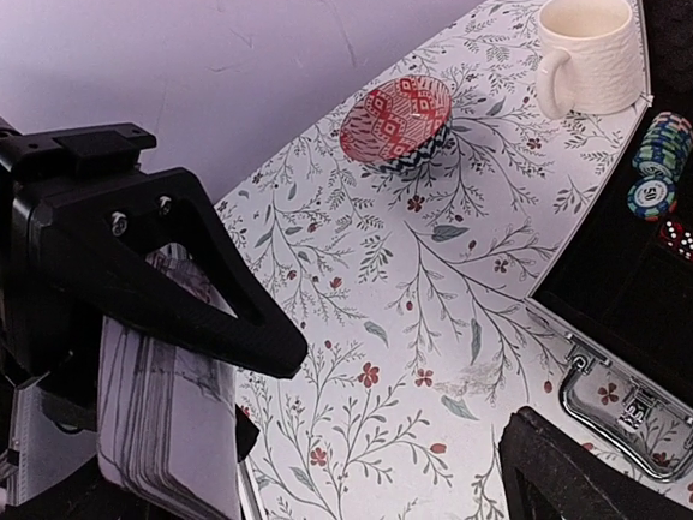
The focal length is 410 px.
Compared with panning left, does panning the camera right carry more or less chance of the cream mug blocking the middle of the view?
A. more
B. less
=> A. more
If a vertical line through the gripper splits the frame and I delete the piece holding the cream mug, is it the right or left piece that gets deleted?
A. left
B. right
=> B. right
